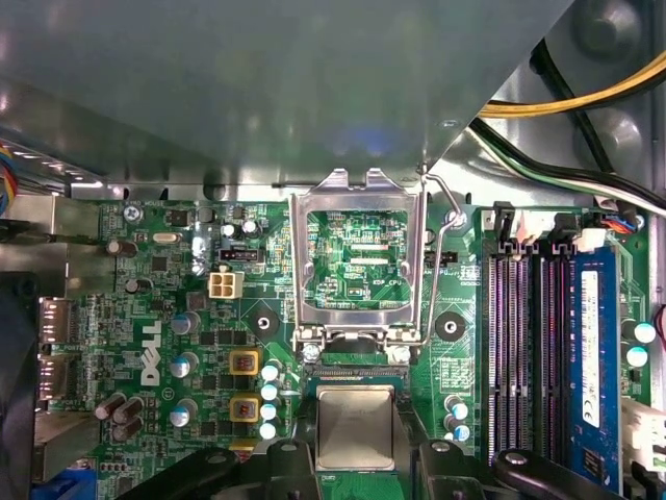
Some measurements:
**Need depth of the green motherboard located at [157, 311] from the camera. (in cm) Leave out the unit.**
16.9

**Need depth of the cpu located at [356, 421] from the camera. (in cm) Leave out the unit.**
15.6

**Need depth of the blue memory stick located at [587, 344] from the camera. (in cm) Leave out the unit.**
14.5

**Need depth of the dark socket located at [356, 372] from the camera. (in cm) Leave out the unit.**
16.2

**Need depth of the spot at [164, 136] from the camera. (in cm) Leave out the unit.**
11.7

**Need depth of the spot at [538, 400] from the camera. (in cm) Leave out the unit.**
15.9

